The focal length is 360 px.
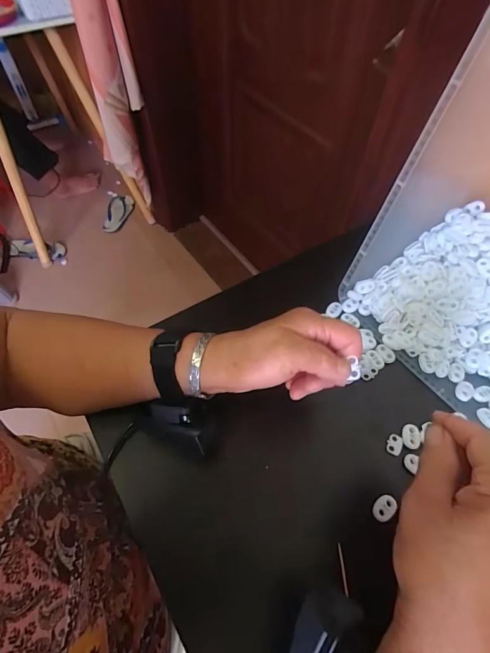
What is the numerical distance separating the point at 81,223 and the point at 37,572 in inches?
61.30

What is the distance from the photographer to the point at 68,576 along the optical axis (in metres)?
0.258

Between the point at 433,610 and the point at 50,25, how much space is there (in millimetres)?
1410

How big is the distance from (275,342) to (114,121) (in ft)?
3.662

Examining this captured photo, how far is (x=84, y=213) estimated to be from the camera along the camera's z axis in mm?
1568

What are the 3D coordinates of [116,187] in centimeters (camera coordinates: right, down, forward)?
(-59.7, -64.8, 166.0)

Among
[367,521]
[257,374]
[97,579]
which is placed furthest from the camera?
[367,521]

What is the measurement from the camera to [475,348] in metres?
0.373

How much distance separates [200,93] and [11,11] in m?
0.527

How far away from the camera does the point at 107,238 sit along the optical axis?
1.556 m

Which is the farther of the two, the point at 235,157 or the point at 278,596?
the point at 235,157

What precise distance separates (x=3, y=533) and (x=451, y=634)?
0.255 metres

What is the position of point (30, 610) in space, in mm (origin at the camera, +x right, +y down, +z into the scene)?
(-127, 168, 211)

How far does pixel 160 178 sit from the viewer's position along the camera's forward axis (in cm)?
143.6

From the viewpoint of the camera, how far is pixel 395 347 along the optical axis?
37.4 cm

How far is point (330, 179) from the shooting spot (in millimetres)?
1102

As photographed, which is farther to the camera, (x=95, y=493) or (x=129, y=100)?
(x=129, y=100)

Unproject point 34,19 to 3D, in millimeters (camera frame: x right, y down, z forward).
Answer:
(-563, -823, 953)

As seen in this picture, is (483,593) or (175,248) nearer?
(483,593)

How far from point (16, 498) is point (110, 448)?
3.72 inches

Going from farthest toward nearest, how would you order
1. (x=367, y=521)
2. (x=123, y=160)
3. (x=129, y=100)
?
(x=123, y=160)
(x=129, y=100)
(x=367, y=521)

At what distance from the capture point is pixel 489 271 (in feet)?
1.228

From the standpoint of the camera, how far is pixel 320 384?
284mm
